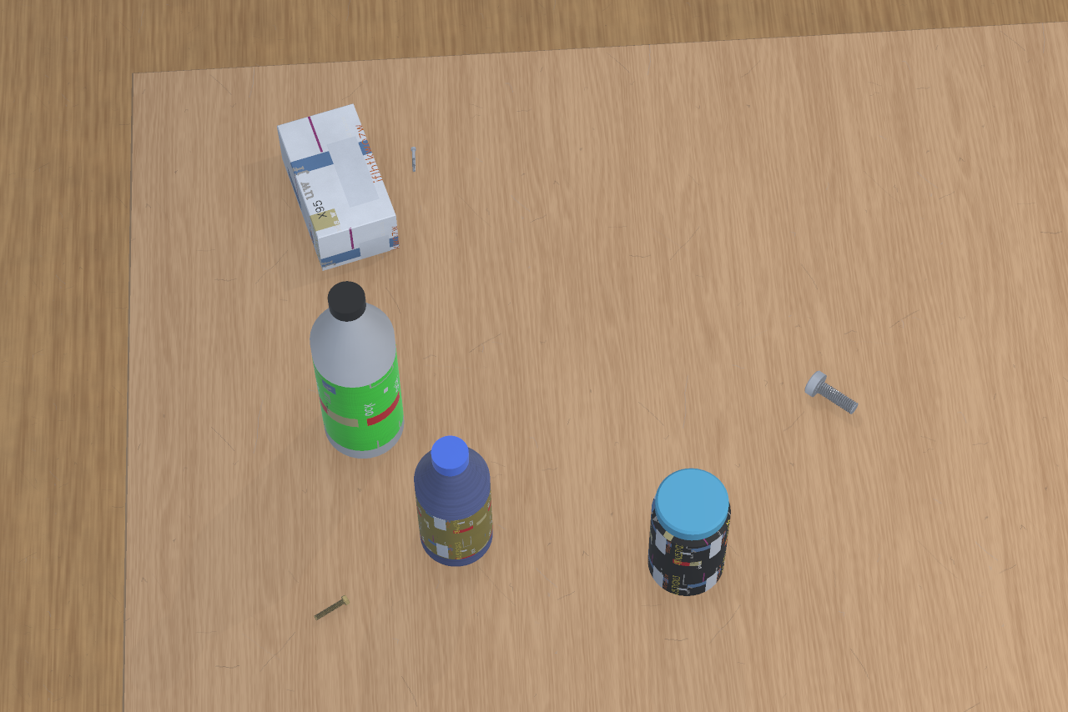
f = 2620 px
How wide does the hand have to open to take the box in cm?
The box: about 8 centimetres.
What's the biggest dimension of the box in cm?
I'd say 14 centimetres.
